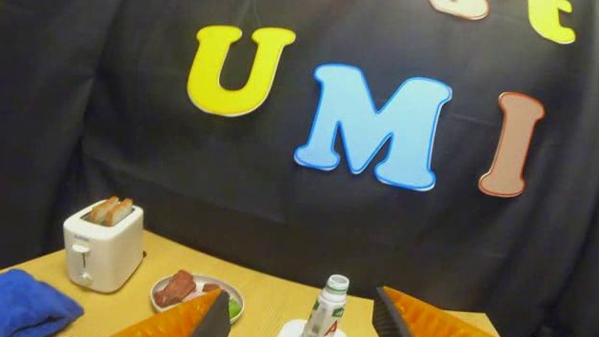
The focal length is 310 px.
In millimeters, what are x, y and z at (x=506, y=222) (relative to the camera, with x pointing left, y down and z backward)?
(-511, 152, -643)

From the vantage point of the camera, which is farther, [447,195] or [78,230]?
[447,195]

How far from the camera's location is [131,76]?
829mm

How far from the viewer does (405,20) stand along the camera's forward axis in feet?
2.099

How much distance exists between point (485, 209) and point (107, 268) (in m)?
0.841

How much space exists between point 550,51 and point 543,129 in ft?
0.810

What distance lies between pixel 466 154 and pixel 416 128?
5.48 inches

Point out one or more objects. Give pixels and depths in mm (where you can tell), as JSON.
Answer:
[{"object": "folded blue towel", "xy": [21, 304]}, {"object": "white toaster", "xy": [102, 246], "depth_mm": 479}, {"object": "small bottle", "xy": [323, 312], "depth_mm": 484}]

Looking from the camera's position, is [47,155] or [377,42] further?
[47,155]

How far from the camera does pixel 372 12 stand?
2.147ft

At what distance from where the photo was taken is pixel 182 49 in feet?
2.561

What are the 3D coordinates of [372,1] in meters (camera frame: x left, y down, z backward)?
(-0.177, -0.471, -0.650)

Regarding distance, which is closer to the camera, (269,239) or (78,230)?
(78,230)

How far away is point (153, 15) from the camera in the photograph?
2.600 ft

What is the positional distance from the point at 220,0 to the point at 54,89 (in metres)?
0.603

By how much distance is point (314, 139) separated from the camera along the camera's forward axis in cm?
72.4

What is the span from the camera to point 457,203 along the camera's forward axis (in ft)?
2.191

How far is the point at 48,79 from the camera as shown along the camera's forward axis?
0.691 m
